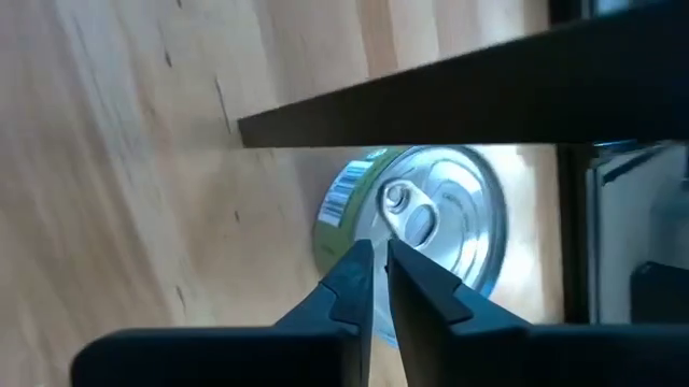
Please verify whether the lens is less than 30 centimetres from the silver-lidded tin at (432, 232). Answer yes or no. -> Yes
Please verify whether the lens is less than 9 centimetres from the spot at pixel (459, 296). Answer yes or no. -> Yes
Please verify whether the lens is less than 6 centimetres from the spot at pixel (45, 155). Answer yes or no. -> No
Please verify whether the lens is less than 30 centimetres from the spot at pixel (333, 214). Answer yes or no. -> Yes
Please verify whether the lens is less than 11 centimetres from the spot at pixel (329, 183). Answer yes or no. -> No
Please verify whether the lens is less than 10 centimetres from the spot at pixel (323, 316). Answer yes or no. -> Yes
